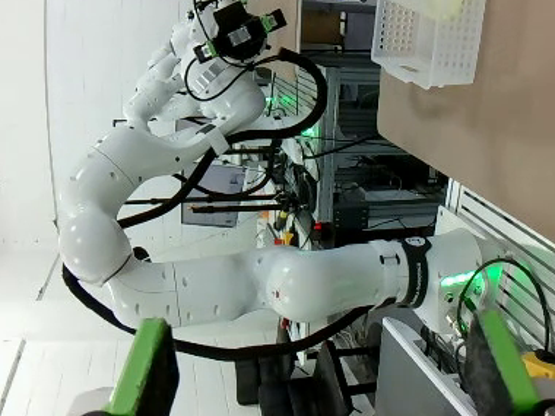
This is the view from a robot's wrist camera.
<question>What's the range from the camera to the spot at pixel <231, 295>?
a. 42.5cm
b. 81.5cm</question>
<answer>b. 81.5cm</answer>
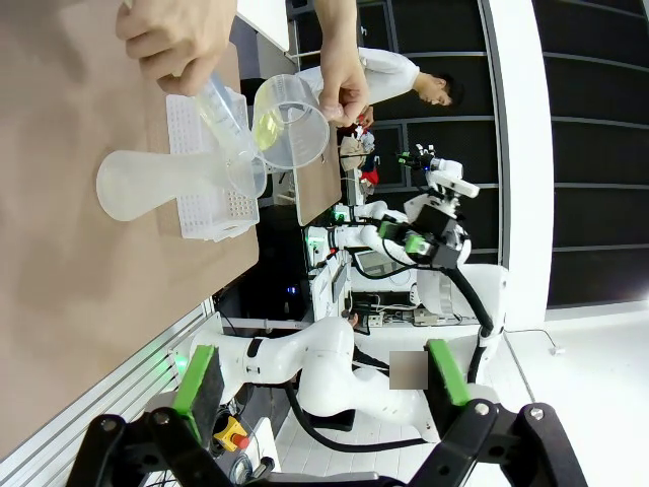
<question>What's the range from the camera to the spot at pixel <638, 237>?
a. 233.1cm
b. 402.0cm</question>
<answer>b. 402.0cm</answer>
